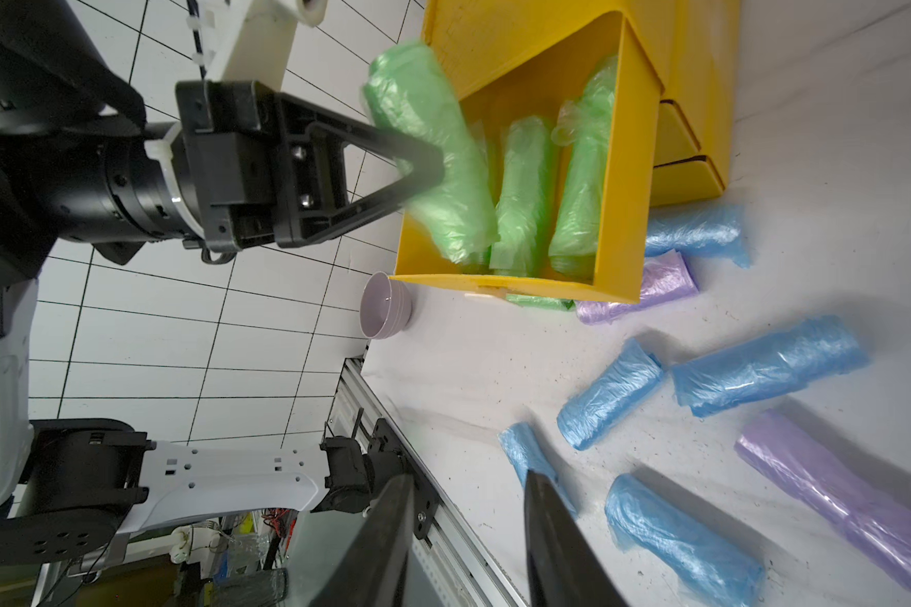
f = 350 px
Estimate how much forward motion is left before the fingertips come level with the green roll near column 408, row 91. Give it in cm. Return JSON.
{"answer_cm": 13.1}
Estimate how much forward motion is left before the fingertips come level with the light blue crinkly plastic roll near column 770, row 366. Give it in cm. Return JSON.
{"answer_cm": 13.6}
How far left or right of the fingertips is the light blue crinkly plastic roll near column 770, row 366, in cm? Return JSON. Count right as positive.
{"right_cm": 21.1}
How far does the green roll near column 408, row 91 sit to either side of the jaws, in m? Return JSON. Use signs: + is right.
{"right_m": -0.030}
